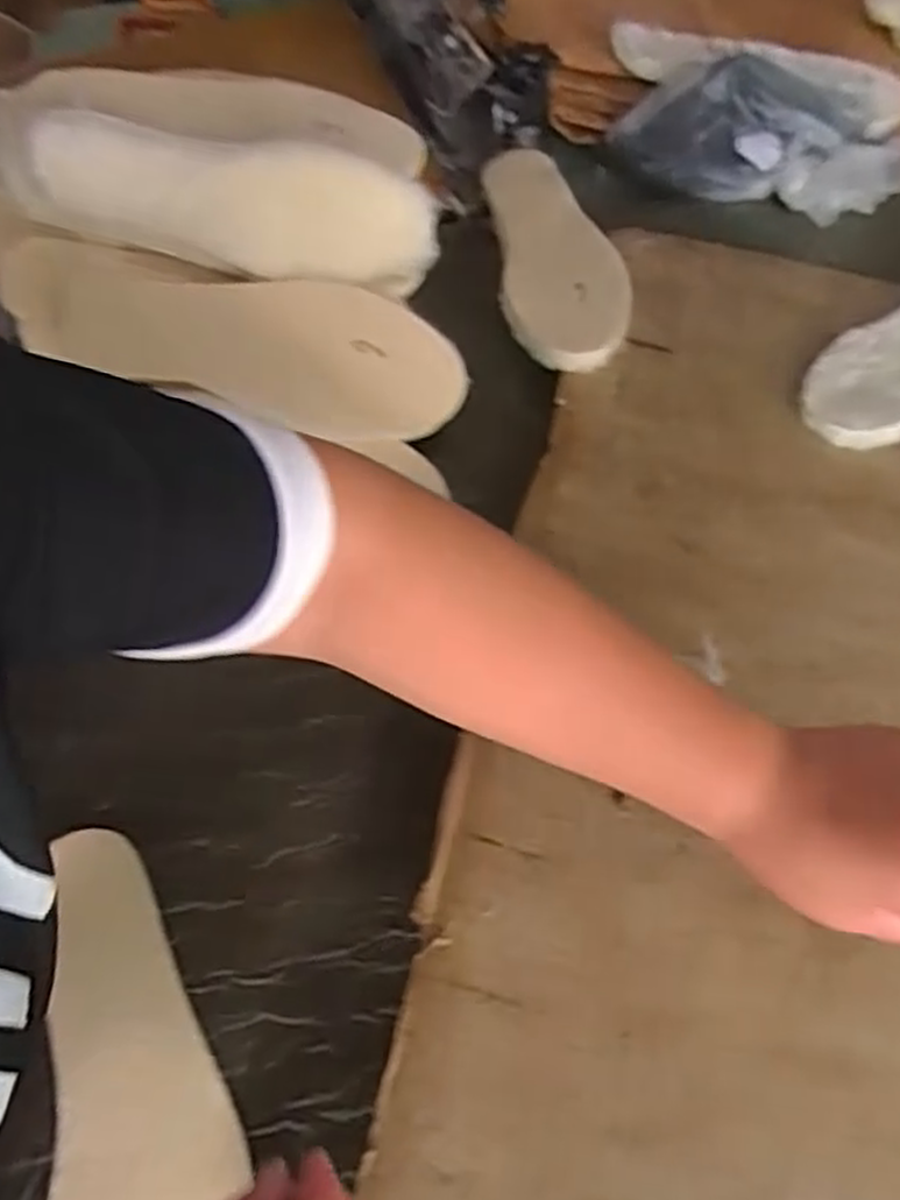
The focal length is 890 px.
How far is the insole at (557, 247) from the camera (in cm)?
74.6
